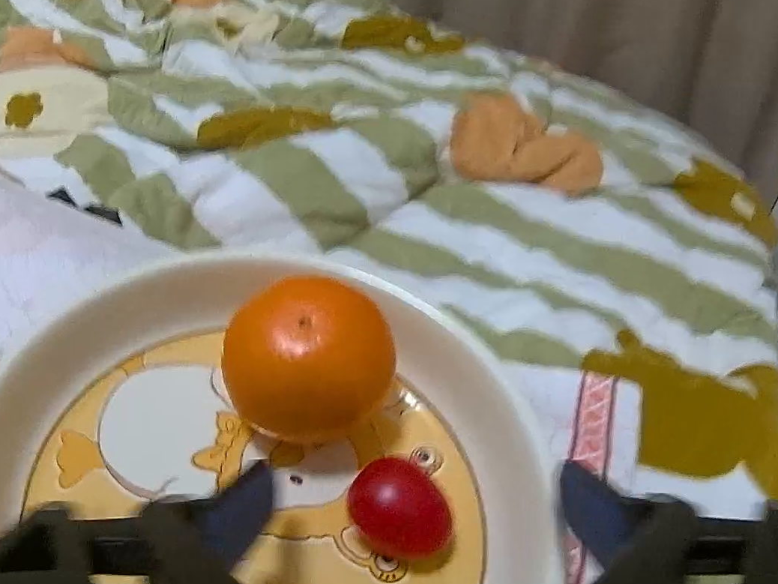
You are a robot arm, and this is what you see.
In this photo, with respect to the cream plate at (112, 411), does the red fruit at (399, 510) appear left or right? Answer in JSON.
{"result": "right"}
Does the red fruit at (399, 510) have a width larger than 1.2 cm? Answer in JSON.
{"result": true}
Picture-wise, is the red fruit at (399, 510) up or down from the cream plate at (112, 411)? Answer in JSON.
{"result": "down"}
